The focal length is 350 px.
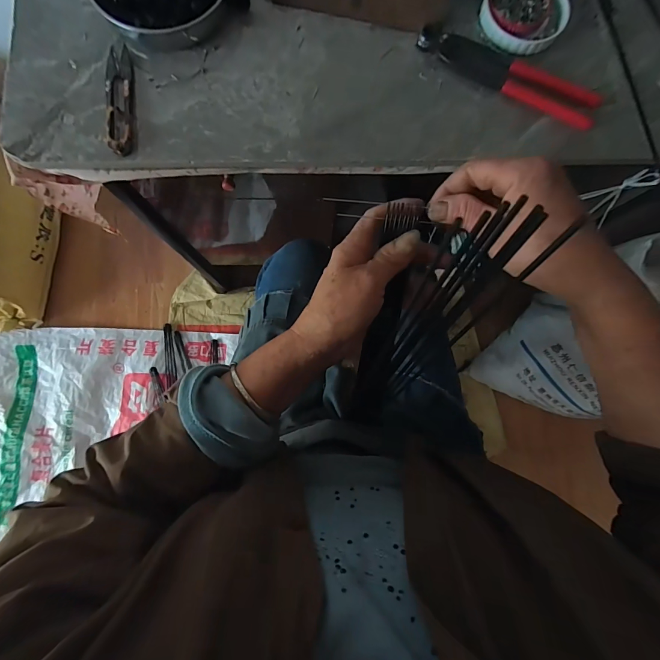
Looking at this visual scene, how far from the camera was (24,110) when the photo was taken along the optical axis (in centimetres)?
34.5

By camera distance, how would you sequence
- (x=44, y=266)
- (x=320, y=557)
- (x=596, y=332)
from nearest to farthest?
1. (x=320, y=557)
2. (x=596, y=332)
3. (x=44, y=266)

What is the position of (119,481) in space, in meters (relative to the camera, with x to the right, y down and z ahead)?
(-0.140, 0.100, 0.231)

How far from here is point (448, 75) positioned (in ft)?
1.213

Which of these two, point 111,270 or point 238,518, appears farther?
point 111,270

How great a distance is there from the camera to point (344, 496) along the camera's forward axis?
0.890 ft

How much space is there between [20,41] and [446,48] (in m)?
0.444

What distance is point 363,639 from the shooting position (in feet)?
0.523

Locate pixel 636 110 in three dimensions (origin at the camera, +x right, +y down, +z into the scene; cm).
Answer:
(32.9, -23.6, 37.2)

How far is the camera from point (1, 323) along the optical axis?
0.968m

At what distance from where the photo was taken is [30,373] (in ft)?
3.504

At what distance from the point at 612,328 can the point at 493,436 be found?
3.205 ft

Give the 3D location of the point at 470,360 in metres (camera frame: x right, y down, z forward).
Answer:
(0.456, 0.098, 1.124)

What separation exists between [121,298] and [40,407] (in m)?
0.395

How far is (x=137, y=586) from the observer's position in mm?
168

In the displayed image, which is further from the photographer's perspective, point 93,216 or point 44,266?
point 44,266

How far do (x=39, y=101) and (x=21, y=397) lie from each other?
1.044 metres

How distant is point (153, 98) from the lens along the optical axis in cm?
35.1

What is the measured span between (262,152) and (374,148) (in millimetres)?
113

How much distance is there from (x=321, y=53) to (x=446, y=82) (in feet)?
0.445

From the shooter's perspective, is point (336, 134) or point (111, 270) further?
point (111, 270)

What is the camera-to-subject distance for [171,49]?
1.172 ft

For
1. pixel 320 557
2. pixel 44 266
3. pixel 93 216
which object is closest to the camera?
pixel 320 557
